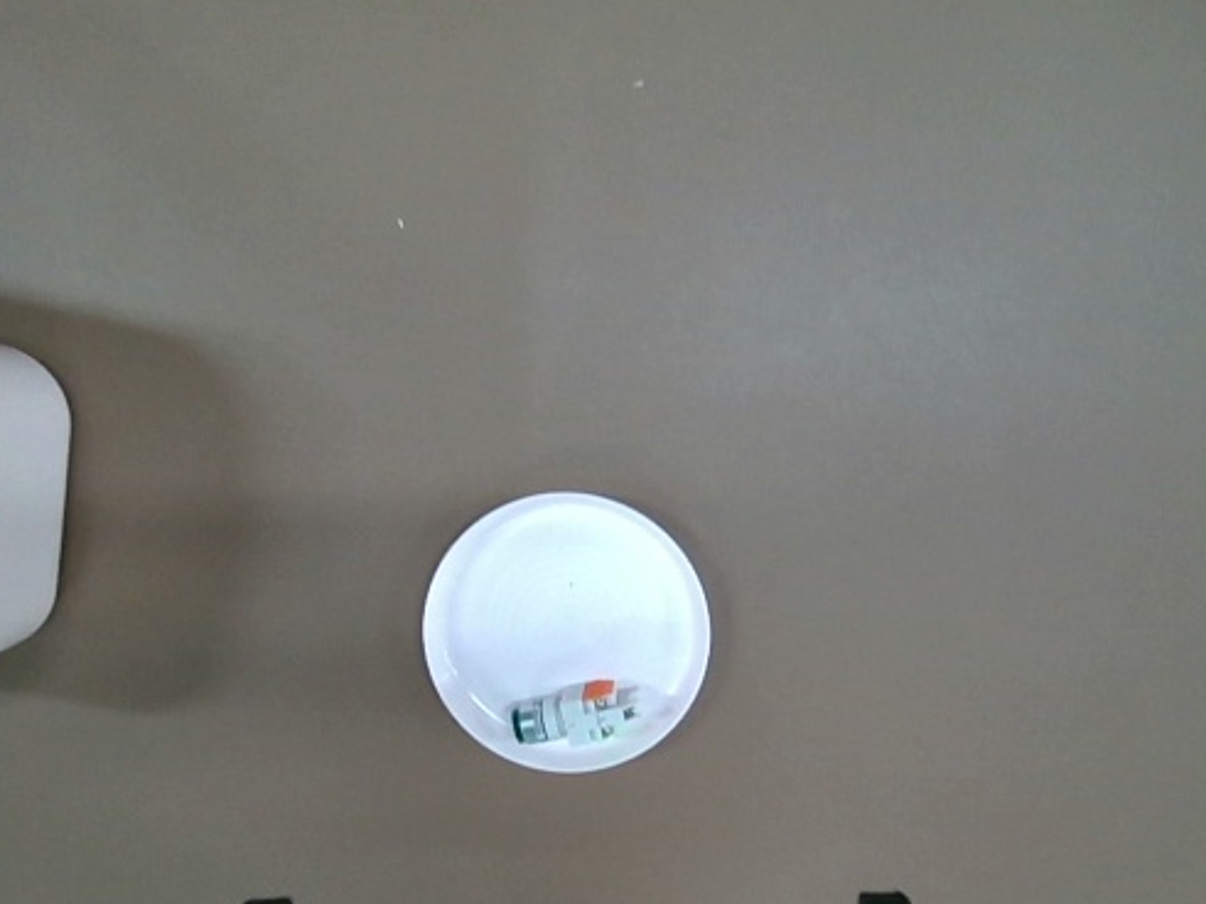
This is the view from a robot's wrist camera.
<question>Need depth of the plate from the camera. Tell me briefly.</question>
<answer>Around 62.4 centimetres.</answer>
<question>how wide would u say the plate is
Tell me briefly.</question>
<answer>Something like 18.5 centimetres.</answer>
